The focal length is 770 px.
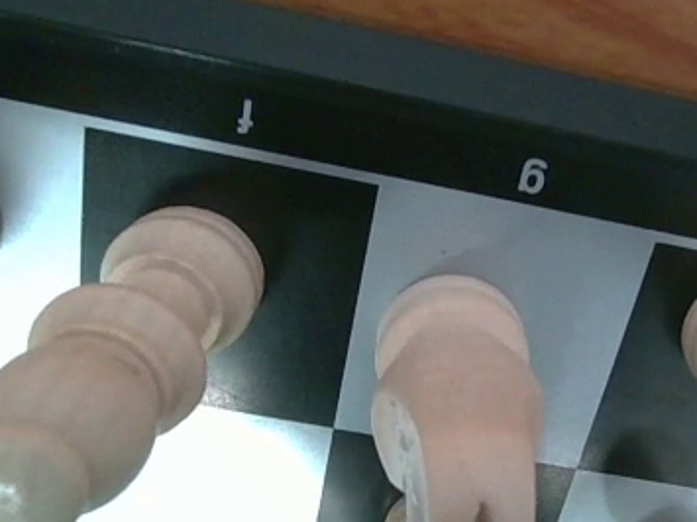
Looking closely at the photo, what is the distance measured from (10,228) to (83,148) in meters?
0.01

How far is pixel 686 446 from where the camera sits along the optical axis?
9.3 cm

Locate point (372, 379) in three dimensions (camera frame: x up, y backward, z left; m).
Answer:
(-0.014, -0.093, -0.003)

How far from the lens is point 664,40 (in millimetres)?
92

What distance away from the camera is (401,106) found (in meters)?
0.08

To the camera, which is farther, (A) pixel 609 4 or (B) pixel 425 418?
(A) pixel 609 4

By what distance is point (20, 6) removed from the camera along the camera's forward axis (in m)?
0.08

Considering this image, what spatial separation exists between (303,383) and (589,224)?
0.04 m

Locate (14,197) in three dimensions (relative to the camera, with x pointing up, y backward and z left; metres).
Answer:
(0.007, -0.089, 0.036)

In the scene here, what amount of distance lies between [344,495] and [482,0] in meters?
0.06

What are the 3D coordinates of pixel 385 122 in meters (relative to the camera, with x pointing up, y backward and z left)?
(0.014, -0.082, -0.004)

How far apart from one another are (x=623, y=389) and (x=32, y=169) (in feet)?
0.24

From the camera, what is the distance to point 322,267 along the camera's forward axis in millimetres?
89

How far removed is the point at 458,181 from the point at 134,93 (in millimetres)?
35

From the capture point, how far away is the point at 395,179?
0.08 meters

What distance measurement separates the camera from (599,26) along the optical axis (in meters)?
0.09

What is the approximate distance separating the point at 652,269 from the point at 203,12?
56 millimetres

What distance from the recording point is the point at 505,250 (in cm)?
8.6

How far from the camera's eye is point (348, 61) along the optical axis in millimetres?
81

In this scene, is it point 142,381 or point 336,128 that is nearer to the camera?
point 142,381
